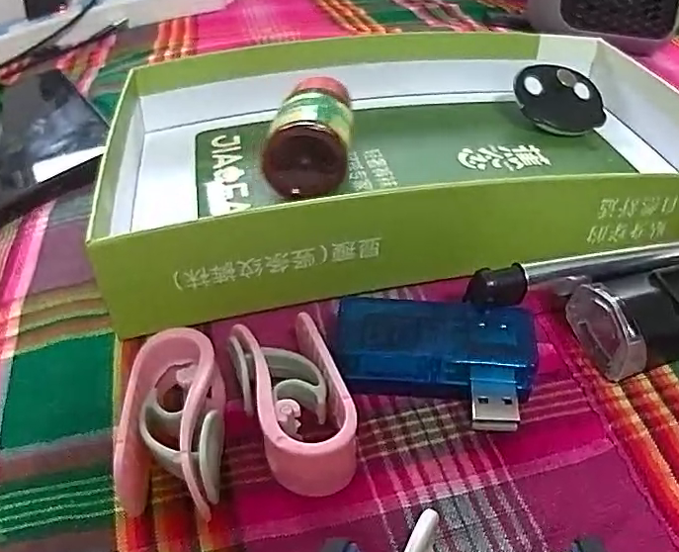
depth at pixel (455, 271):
0.19 meters
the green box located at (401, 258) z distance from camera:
0.18 meters
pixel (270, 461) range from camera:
0.13 meters
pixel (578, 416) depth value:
0.15 meters
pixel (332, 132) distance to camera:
0.21 meters
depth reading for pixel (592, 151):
0.26 meters
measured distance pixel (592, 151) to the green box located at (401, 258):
0.14 meters
